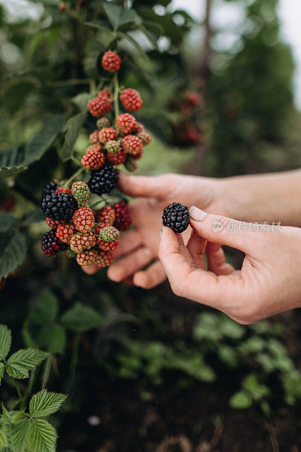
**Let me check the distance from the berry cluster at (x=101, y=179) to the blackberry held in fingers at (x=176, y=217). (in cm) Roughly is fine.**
About 5 centimetres.

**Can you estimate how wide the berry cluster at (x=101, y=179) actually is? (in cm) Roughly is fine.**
Approximately 5 centimetres.

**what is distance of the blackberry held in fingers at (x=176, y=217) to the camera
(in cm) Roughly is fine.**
It's 20 centimetres away.

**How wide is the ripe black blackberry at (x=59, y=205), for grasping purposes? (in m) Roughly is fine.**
Approximately 0.02 metres.

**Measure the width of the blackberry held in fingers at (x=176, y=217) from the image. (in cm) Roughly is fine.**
I'd estimate 2 centimetres.

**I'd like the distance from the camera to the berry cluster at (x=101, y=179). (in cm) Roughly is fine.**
It's 20 centimetres away.

